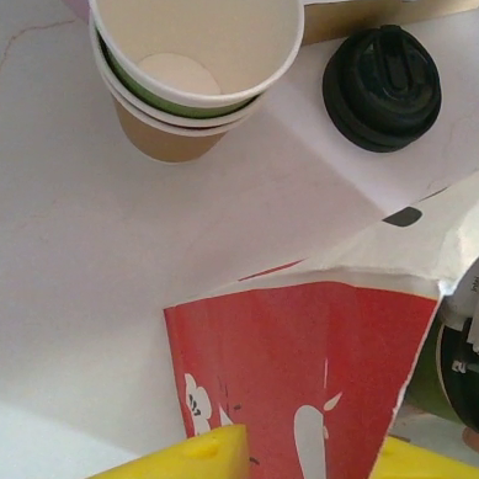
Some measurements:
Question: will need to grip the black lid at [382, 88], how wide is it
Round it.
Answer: 0.08 m.

